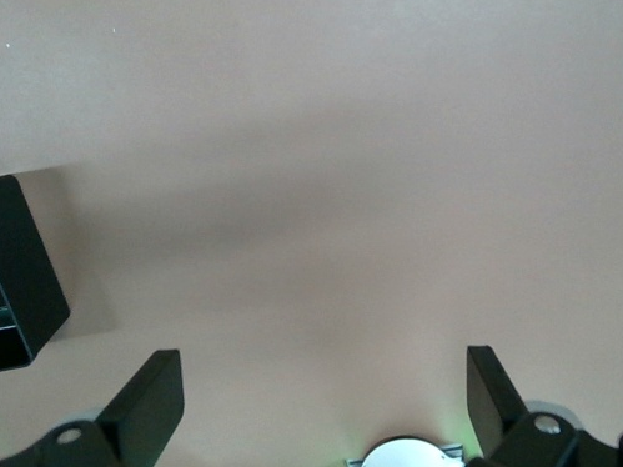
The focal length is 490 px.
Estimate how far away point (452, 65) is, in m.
0.603
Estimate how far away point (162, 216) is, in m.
0.668
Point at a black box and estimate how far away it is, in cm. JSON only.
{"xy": [11, 306], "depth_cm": 58.9}
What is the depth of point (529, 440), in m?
0.100
